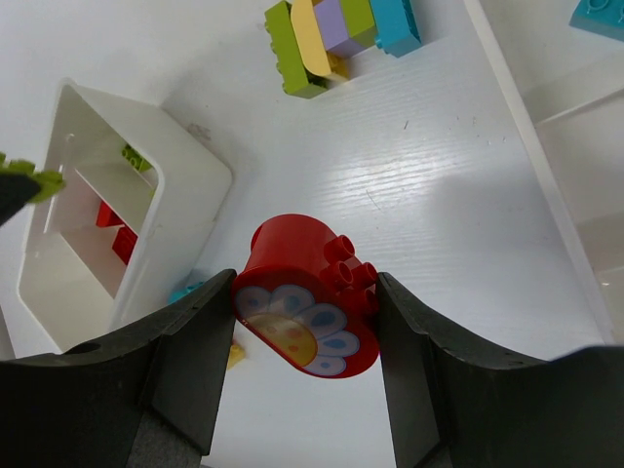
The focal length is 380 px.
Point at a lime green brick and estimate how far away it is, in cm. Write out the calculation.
Pixel: (358, 15)
Opposite edges: (346, 25), (373, 18)
Apparent size = sqrt((373 - 346)^2 + (25 - 18)^2) = 28 px
Real size: about 1.9 cm
Distance = focal length * real size / apparent size = 380 * 1.9 / 28 = 25.8 cm
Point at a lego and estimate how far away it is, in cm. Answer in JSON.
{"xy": [397, 38], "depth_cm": 24.0}
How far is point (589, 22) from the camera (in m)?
0.207
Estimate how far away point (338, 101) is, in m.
0.299
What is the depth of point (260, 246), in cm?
13.6
